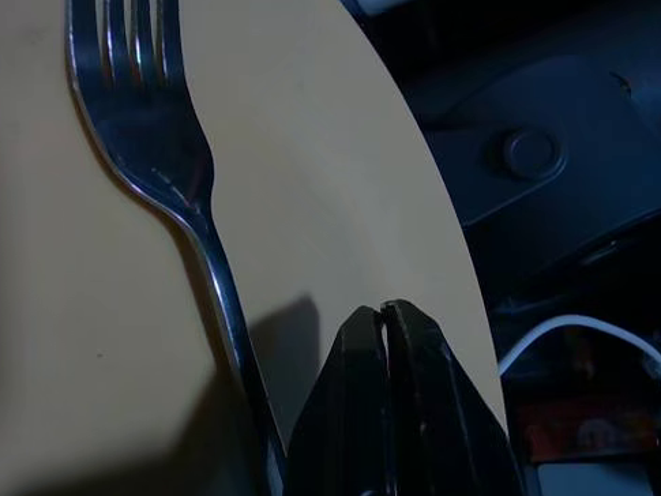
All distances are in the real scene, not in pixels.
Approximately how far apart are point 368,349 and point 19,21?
0.08m

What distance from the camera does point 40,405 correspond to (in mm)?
79

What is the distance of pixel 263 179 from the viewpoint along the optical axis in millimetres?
148

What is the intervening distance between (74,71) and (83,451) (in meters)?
0.06

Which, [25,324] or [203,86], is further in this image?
[203,86]

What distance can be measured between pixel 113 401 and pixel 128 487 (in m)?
0.01

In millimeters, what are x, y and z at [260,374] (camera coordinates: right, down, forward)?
(-13, 23, 102)

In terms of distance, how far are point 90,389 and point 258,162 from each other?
0.260 ft

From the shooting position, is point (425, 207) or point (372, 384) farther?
point (425, 207)

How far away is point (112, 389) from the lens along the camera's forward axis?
8.6 cm

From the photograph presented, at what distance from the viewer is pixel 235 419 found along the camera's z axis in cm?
9.7

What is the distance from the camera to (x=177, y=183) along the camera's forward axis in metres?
0.10

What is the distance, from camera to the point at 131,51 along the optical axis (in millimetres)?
98

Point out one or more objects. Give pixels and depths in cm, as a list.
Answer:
- steel fork (153, 100): 9.9 cm

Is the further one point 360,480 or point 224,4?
point 224,4

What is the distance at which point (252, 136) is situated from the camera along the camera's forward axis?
147 millimetres

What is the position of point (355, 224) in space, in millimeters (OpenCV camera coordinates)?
(6, -6, 143)

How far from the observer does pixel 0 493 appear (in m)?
0.07
